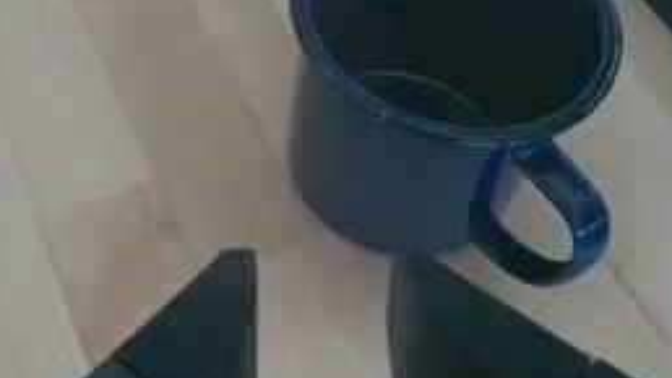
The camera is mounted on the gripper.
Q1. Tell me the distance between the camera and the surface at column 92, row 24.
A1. 35.3 centimeters or so.

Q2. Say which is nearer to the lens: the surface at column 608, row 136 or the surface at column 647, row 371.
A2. The surface at column 647, row 371, it seems.

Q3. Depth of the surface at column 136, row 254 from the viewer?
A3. 30.3 centimeters or so.

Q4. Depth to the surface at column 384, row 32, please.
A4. Looks like 32.8 centimeters.

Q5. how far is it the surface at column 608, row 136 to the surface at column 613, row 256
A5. It comes to 5.7 centimeters.

